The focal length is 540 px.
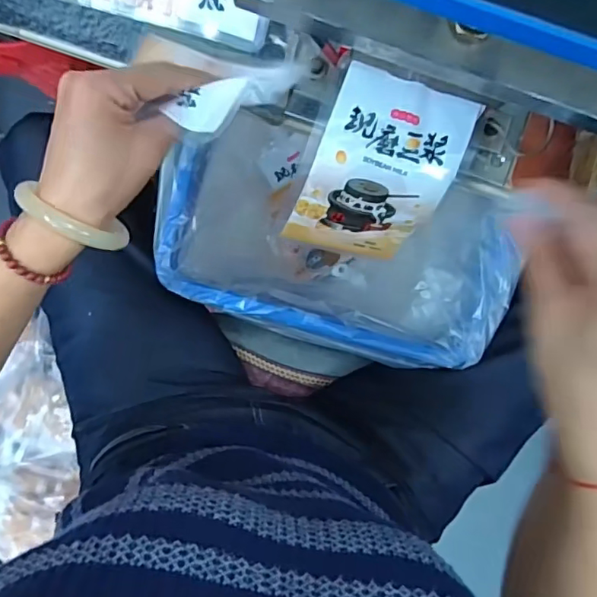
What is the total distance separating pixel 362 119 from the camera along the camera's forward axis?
362 mm

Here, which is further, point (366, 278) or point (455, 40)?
point (366, 278)

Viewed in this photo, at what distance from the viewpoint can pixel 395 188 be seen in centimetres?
37.8

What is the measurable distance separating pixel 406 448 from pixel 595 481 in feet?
0.871

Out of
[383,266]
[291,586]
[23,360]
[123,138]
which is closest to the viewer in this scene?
[291,586]

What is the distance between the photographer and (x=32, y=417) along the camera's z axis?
0.954 m

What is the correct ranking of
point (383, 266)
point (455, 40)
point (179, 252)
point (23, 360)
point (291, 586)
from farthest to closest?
point (23, 360), point (383, 266), point (179, 252), point (455, 40), point (291, 586)

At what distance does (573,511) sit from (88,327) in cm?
46.6

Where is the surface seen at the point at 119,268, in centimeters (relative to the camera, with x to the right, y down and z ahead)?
(-19.4, -3.2, 57.7)

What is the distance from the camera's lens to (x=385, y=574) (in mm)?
253

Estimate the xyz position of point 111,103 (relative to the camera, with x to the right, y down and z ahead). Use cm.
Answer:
(-10.4, -10.9, 29.2)

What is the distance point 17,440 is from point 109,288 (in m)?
0.535

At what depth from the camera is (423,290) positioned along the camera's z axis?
61.0 cm

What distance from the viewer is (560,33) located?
0.621 feet

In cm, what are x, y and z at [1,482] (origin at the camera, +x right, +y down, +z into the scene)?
(-51.1, 31.5, 92.6)

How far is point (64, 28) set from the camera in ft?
1.322

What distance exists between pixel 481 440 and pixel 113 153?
0.474 m

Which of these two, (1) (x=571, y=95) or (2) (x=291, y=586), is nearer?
(2) (x=291, y=586)

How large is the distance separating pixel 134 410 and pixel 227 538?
1.127 feet

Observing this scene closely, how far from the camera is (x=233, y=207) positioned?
0.708 metres

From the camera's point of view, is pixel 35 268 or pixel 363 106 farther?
pixel 363 106

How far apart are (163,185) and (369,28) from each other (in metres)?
0.335

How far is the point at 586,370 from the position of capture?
0.948 feet
